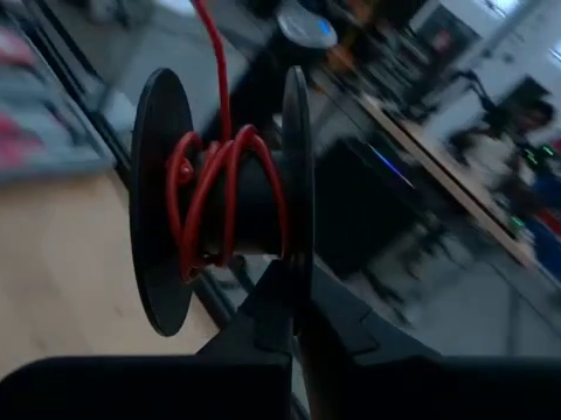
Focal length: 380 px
Between pixel <217, 243> and pixel <459, 364>, which is at greater depth?
(1) pixel <459, 364> (2) pixel <217, 243>
=> (2) pixel <217, 243>
Between the black plastic spool located at <220, 216> and pixel <70, 61>, which is at greater depth?
(1) pixel <70, 61> (2) the black plastic spool located at <220, 216>
=> (1) pixel <70, 61>
Between pixel <393, 119> and pixel <123, 141>, which is at greater depth?
(1) pixel <393, 119> (2) pixel <123, 141>
=> (1) pixel <393, 119>
How far away does pixel <195, 102> sit from the point where this was shot?
(1) 1.204 meters (2) 2.532 meters (3) 5.326 meters
=> (2) 2.532 meters
what is distance of pixel <461, 211> to the camera
(1) 2.239 meters (2) 3.704 meters
=> (1) 2.239 meters
The black plastic spool located at <220, 216> and pixel <459, 364>: distance?
(1) 0.082 meters (2) 0.173 meters (3) 0.366 meters
=> (1) 0.082 meters
